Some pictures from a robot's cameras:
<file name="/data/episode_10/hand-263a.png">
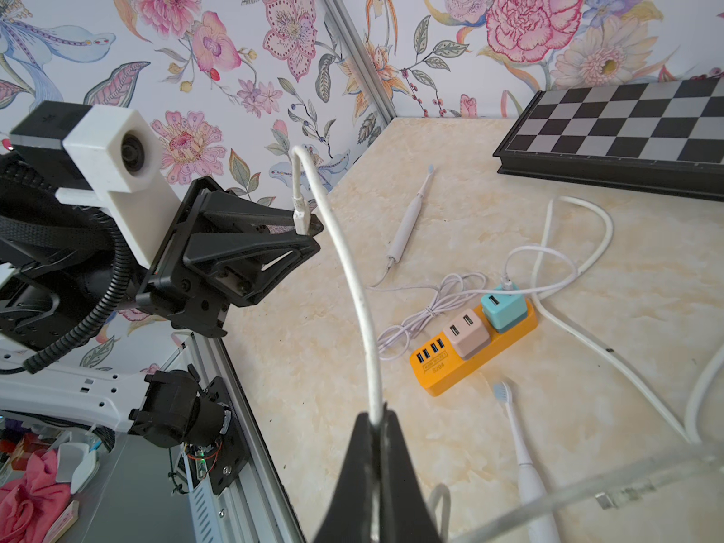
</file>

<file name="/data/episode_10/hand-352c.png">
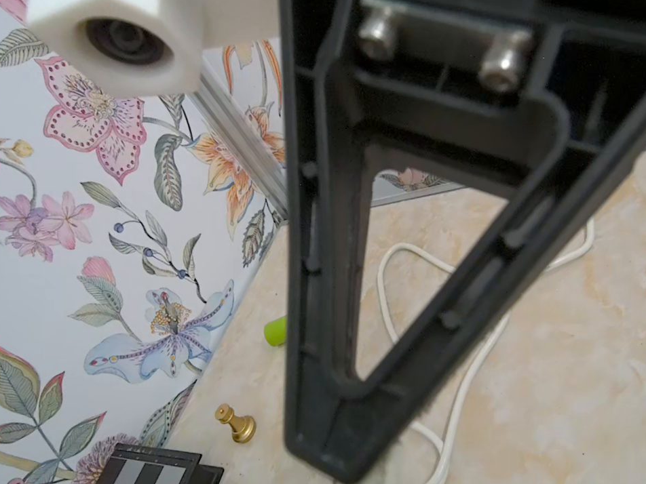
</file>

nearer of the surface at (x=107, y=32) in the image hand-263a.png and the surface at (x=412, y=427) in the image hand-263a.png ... surface at (x=412, y=427) in the image hand-263a.png
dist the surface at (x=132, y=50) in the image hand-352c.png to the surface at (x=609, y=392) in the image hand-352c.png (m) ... 0.37
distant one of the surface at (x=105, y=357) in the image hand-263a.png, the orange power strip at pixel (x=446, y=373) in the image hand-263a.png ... surface at (x=105, y=357) in the image hand-263a.png
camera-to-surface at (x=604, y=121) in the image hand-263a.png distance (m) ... 0.42
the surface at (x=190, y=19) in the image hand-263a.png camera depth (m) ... 0.59
